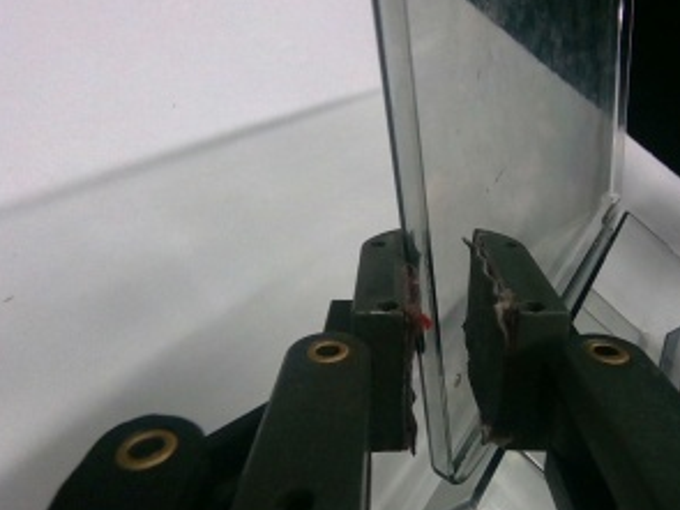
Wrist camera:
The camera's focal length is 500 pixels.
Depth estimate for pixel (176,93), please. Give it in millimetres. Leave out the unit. 220
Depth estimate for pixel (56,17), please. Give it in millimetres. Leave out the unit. 221
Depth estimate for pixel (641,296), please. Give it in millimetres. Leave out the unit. 233
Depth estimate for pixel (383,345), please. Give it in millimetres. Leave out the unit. 76
